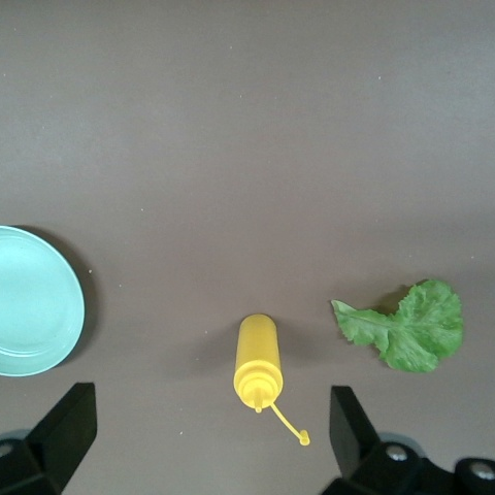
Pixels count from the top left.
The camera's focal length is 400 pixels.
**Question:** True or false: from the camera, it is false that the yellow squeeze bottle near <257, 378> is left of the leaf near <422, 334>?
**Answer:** False

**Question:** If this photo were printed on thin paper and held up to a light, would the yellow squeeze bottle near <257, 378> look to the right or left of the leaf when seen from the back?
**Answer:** Right

